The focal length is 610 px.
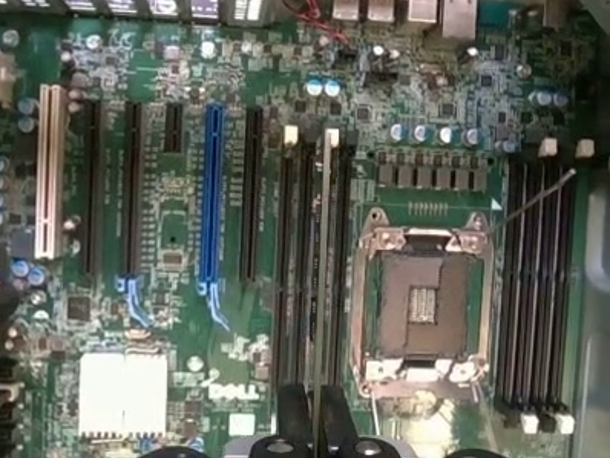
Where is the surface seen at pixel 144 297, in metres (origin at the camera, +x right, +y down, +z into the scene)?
(-0.084, 0.036, 0.312)

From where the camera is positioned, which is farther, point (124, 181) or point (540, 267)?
point (540, 267)

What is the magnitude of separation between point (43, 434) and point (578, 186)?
0.317 m

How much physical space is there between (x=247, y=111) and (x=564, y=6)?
16.8 cm

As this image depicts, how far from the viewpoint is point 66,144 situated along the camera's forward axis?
11.86 inches

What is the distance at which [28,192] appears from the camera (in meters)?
0.299

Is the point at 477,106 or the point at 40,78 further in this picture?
the point at 477,106

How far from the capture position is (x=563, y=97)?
329 millimetres

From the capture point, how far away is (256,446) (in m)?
0.112

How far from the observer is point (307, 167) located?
1.033 feet

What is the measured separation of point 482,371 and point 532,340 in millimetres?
33

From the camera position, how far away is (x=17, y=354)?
0.304 metres

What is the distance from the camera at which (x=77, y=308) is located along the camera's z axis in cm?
30.7

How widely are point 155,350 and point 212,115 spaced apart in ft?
0.410

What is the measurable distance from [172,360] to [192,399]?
0.023 metres

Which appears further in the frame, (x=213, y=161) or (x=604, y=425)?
(x=604, y=425)

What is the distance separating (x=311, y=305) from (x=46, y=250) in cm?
13.8

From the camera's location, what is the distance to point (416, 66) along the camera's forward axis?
12.79 inches

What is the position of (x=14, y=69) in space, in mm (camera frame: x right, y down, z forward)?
(-148, -81, 295)

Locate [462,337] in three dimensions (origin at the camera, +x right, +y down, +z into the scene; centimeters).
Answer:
(8.5, 5.9, 33.5)

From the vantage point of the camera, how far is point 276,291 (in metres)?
0.317
